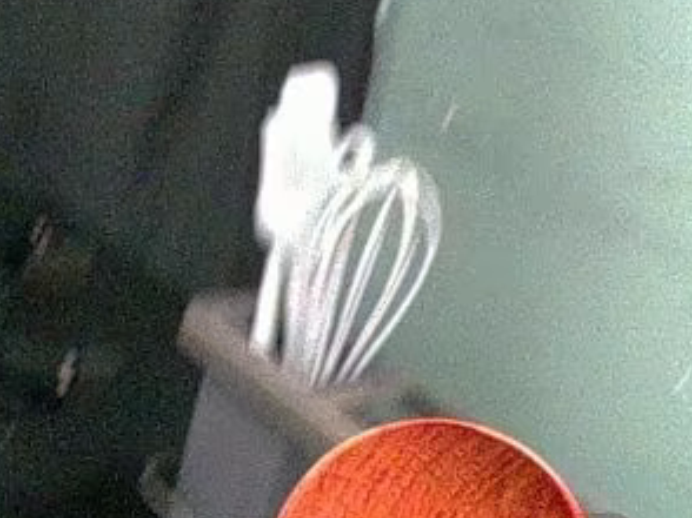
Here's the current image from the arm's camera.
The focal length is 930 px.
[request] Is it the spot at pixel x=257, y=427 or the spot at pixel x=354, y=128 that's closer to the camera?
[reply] the spot at pixel x=257, y=427
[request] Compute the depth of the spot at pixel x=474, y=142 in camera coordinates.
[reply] 935 millimetres
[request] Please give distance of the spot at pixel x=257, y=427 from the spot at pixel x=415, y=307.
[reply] 654 millimetres
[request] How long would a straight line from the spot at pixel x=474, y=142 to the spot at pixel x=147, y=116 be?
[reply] 332 millimetres
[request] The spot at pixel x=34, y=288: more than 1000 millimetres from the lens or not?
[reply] nope
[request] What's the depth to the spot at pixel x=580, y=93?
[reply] 855 millimetres
